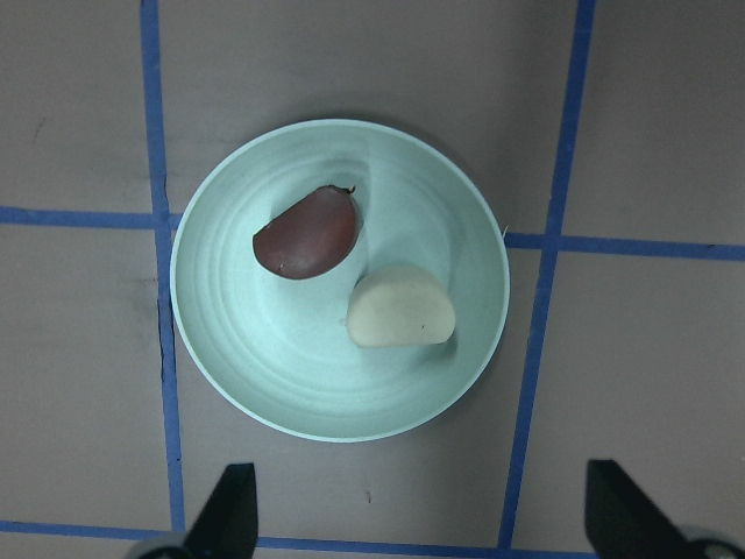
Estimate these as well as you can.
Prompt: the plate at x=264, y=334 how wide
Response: I'd say 19.7 cm.

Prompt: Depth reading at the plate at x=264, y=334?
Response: The plate at x=264, y=334 sits about 34.8 cm away.

